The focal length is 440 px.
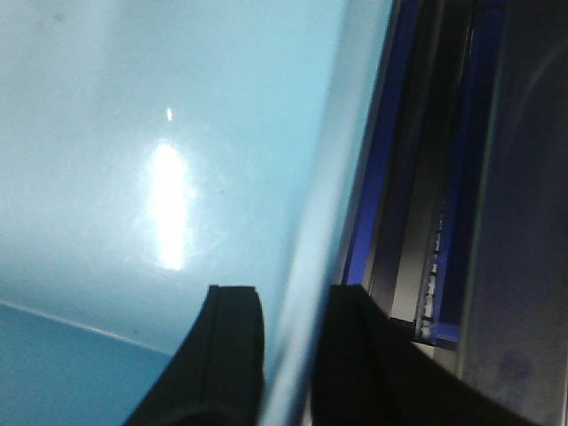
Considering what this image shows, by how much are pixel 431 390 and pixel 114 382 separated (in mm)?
154

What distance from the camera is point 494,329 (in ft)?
0.60

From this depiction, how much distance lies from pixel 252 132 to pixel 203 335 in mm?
117

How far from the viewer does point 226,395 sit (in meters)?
0.07

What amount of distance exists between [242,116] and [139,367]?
117 millimetres

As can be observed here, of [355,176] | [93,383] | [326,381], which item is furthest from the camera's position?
[93,383]

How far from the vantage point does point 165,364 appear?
7.90 inches

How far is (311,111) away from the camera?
204mm

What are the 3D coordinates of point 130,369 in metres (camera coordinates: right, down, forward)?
(-0.065, 0.074, 0.190)

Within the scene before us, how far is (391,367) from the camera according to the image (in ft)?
0.25

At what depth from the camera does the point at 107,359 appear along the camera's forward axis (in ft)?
0.62

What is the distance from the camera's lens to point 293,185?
0.663ft

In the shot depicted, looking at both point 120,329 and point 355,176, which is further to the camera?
point 120,329

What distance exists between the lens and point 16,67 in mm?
216

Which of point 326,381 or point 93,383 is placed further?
point 93,383

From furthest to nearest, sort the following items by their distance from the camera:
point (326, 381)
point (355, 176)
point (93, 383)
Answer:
point (93, 383) → point (355, 176) → point (326, 381)

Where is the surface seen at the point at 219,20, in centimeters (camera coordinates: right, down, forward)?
(-2.9, -8.3, 20.5)

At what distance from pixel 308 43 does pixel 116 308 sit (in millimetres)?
149

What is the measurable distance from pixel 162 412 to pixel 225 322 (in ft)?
0.09

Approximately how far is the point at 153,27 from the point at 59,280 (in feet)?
0.41

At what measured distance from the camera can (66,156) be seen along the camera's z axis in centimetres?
20.4

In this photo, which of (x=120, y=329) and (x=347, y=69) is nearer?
(x=347, y=69)

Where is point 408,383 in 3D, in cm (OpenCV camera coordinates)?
(2.0, 3.0, 7.1)
